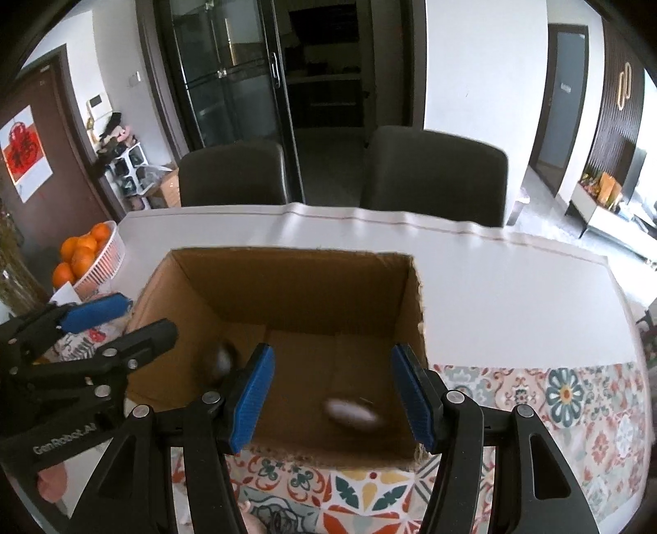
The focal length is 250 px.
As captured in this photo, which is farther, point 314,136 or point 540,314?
point 314,136

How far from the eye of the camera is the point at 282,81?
1001mm

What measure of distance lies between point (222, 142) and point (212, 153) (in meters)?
1.106

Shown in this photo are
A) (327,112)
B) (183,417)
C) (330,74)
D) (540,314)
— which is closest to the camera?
(183,417)

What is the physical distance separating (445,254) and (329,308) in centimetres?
25.3

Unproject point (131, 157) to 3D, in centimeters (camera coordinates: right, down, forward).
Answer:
(-145.5, -90.8, 122.6)

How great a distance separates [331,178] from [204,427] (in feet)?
6.992

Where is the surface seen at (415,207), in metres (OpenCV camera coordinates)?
(0.215, -0.196, 0.611)

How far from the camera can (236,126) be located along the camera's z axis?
1.280 meters

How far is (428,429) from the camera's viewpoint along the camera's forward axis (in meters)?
0.067

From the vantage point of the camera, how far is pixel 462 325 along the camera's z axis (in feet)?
1.026

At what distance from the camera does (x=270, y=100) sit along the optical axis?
3.666ft

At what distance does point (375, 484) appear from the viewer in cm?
20.1

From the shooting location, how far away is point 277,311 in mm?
274

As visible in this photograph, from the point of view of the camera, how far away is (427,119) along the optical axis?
3.115ft

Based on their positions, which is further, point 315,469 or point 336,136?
point 336,136

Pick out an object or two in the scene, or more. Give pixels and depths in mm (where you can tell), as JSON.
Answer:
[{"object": "open cardboard box", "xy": [288, 267], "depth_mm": 216}, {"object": "dark round case", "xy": [220, 362], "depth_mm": 244}, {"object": "patterned mat", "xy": [575, 394]}]

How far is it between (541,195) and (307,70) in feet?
9.714
